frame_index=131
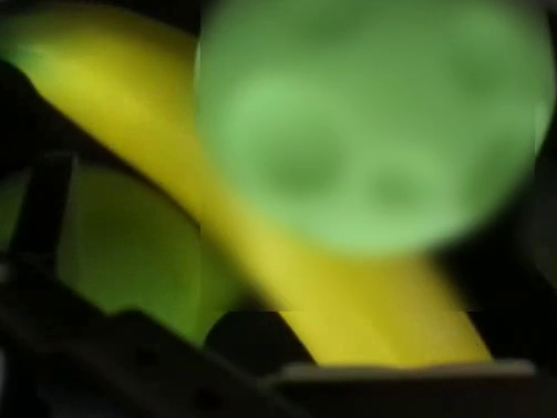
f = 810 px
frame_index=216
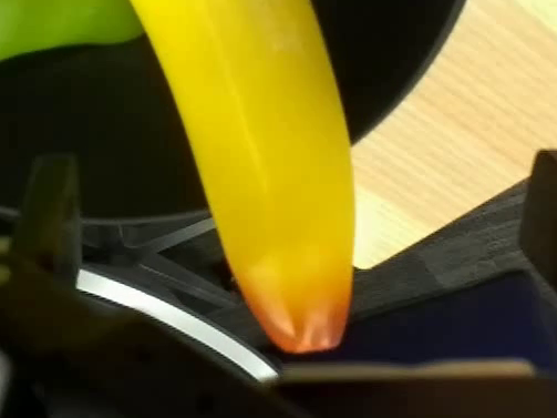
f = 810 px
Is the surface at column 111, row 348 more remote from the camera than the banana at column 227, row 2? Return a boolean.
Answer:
false
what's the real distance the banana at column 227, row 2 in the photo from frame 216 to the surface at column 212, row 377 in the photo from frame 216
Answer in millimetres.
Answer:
89 mm
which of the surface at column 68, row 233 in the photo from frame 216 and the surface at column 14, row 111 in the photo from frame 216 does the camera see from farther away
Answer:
the surface at column 14, row 111 in the photo from frame 216
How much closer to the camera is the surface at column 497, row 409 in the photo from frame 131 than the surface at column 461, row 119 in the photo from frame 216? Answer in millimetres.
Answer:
188 mm
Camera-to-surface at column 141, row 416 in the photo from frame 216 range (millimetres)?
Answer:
81 mm
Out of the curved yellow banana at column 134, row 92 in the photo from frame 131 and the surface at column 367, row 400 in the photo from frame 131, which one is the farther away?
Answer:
the curved yellow banana at column 134, row 92 in the photo from frame 131
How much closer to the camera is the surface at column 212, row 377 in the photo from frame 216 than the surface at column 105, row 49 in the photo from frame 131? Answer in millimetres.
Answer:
90 mm
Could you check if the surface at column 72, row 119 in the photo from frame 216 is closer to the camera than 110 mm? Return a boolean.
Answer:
false
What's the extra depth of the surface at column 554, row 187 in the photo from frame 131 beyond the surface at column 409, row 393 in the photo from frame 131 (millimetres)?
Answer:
60 mm
